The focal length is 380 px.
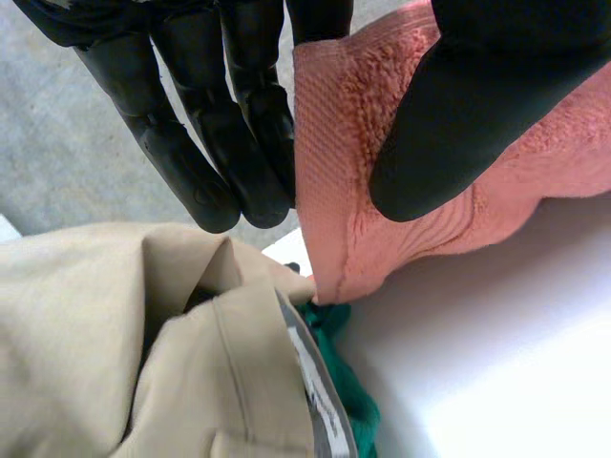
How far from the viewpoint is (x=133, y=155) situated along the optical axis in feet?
1.796

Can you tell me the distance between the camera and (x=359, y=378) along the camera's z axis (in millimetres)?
285

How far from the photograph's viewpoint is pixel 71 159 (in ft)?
1.727

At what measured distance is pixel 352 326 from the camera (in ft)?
1.086

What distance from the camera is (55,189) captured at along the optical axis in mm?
531

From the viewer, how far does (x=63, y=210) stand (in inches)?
21.30

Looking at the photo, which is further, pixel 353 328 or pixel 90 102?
pixel 90 102

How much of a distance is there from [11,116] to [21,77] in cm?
5.3

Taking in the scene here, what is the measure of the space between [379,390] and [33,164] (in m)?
0.538

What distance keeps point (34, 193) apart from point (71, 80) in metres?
0.165

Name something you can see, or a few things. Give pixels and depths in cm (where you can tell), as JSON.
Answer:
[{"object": "teal cloth", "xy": [353, 383], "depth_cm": 26.1}, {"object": "beige garment", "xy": [96, 334]}]

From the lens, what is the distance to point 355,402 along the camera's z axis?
24.1cm

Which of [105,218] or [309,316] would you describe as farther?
[105,218]

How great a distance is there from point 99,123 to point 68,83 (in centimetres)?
6.1

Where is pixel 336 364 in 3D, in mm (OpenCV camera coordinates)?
(22, 98, 279)

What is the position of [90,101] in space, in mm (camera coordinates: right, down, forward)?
(-299, -181, 514)

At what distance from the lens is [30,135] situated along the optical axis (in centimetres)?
50.5
